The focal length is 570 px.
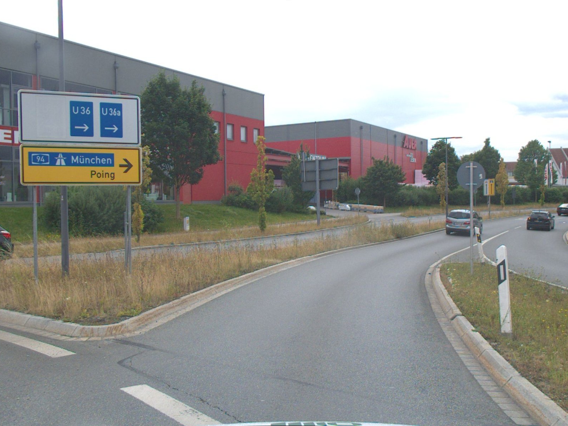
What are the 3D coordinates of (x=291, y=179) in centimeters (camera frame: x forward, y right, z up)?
(5586, 76, 316)

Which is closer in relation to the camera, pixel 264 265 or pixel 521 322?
pixel 521 322

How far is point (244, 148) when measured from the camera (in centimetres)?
5742

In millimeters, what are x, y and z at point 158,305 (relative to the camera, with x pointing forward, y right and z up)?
(9007, -1965, -1383)

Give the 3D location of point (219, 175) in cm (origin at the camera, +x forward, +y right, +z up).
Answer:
(5389, -611, 339)

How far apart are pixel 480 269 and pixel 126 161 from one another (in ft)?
33.4

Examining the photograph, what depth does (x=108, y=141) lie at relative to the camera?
34.8ft

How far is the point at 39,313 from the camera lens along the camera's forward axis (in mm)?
8257

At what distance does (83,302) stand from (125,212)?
24.1m

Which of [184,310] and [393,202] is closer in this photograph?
[184,310]

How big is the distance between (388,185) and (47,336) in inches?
2562

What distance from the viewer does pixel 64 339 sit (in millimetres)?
7017

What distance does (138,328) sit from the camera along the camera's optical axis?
7.65 meters

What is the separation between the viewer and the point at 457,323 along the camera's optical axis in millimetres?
8267

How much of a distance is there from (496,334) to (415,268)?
10.3 metres

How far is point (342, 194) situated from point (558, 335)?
67.4 metres

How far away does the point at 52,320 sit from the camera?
7.88 meters

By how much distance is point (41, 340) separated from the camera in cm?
705

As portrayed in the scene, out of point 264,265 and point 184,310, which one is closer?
point 184,310

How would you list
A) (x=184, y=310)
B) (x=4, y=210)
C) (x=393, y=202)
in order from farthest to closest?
(x=393, y=202), (x=4, y=210), (x=184, y=310)

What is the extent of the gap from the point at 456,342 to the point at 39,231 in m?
26.4

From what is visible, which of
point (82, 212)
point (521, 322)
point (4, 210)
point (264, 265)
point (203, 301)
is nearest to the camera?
point (521, 322)

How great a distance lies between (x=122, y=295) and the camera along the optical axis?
969cm
